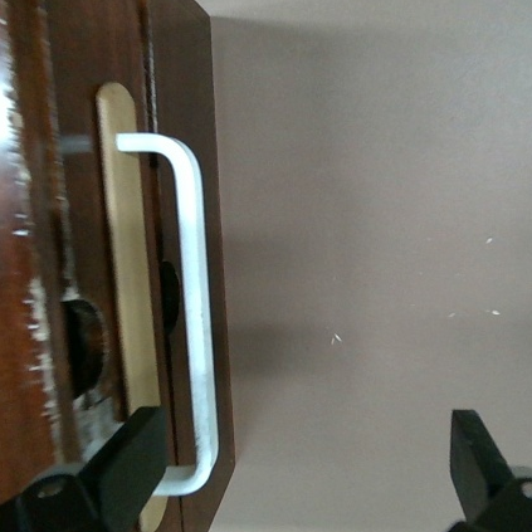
(1) For the fingertips to meet the white handle, what sideways, vertical and forward/back shift is required in cm?
Solution: 6.2 centimeters to the left, 4.6 centimeters down, 5.3 centimeters forward
